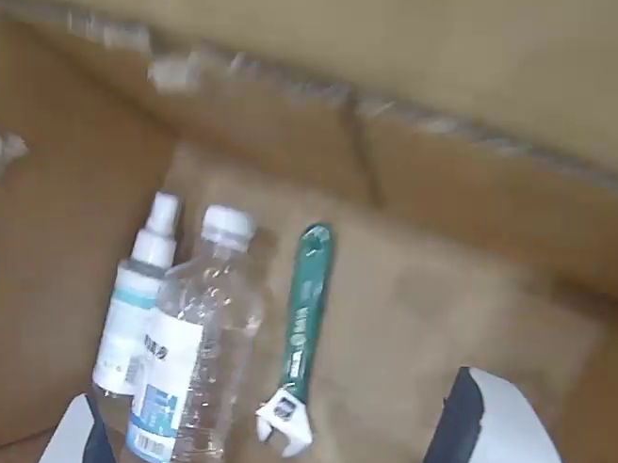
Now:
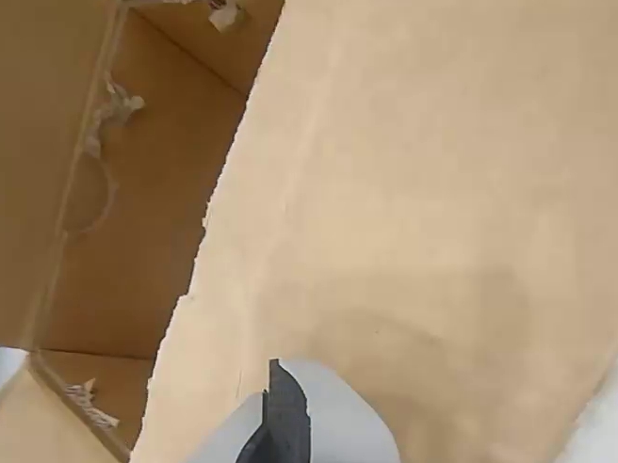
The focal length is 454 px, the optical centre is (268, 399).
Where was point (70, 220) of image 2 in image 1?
out of view
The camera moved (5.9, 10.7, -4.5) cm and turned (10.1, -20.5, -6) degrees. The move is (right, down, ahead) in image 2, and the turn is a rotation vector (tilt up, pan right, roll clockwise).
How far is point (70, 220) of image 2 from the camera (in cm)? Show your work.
In image 1: out of view, so can't triangulate
Depth by eye ≈ 29.1 cm
